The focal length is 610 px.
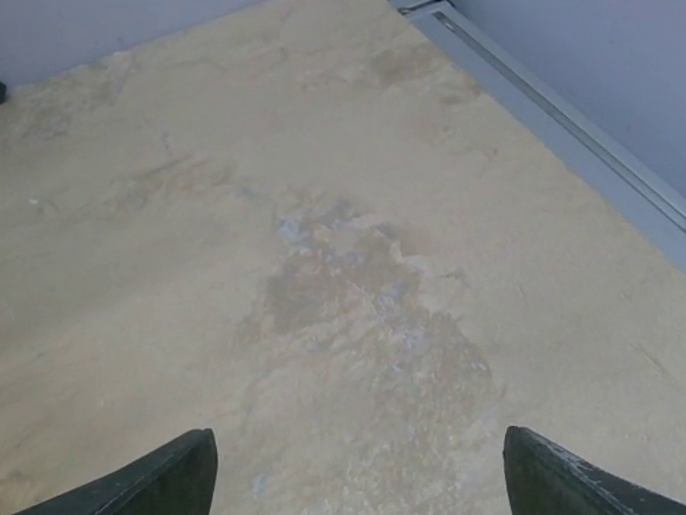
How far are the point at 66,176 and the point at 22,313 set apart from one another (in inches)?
4.28

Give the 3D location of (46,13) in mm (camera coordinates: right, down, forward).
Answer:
(-212, -175, 449)

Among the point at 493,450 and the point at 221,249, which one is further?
the point at 221,249

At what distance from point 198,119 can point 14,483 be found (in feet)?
0.82

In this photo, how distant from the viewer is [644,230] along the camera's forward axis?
30.9cm

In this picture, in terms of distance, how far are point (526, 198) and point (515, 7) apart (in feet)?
0.63

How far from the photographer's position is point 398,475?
0.23m

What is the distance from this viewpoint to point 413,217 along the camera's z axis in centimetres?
32.6

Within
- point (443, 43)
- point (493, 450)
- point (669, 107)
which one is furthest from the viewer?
point (443, 43)

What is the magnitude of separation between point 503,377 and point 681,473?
76 mm

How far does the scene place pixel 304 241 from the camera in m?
0.33

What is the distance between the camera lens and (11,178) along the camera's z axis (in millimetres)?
401

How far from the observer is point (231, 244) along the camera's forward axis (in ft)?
1.09

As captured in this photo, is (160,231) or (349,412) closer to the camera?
(349,412)

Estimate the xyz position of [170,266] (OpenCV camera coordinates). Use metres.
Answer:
(-0.093, 0.005, 0.329)

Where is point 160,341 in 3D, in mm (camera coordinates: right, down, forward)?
(-89, 42, 297)

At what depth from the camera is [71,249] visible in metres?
0.35

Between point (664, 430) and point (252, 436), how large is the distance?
16.9 centimetres

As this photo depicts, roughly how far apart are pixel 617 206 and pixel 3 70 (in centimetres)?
43.8

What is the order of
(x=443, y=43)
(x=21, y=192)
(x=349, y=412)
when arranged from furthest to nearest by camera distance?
(x=443, y=43)
(x=21, y=192)
(x=349, y=412)

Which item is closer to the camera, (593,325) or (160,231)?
(593,325)

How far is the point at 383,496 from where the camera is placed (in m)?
0.23

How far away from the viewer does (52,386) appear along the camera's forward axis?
11.39 inches
